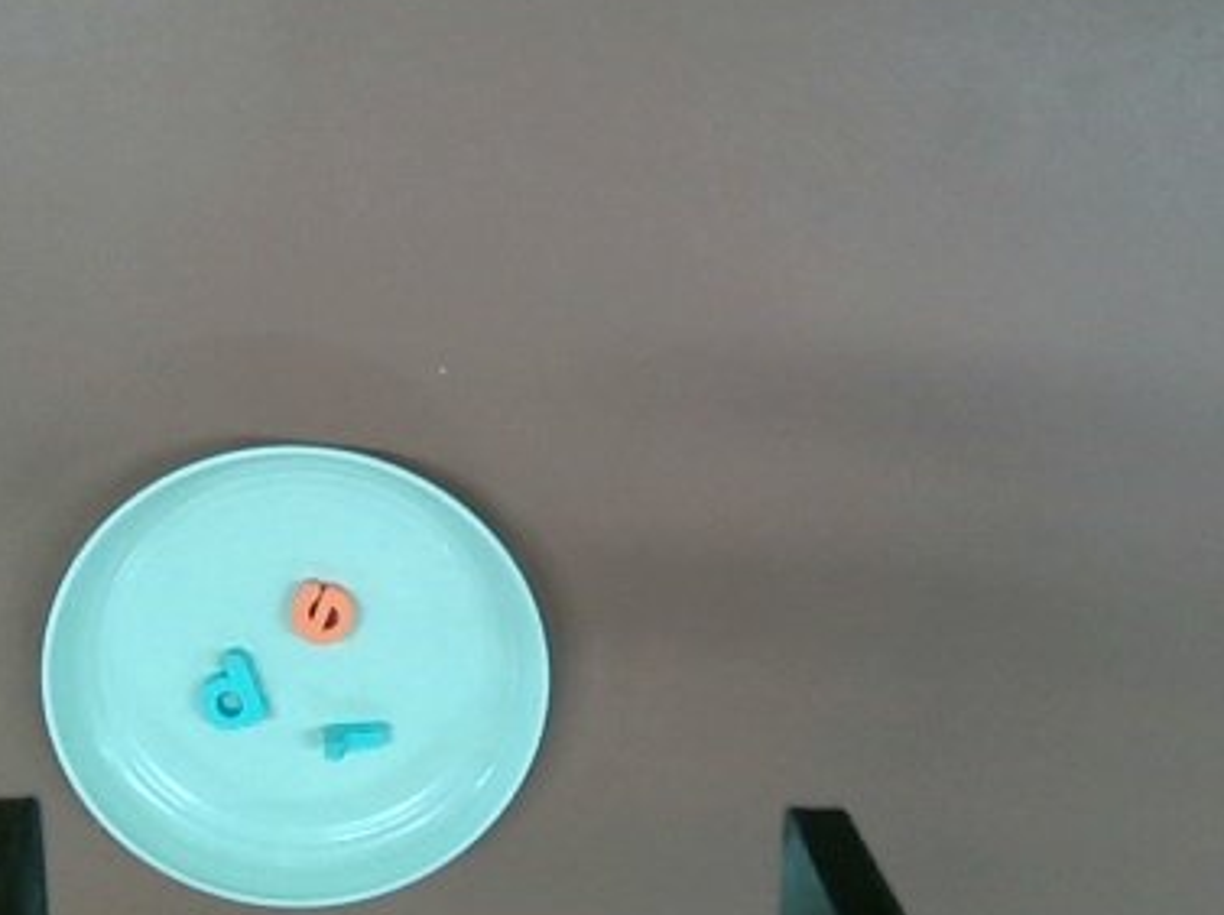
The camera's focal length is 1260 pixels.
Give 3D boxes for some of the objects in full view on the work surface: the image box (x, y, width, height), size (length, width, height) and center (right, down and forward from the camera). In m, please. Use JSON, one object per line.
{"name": "light turquoise plate", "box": [42, 448, 507, 461], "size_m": [0.194, 0.190, 0.019], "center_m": [-0.126, 0.090, 0.506]}

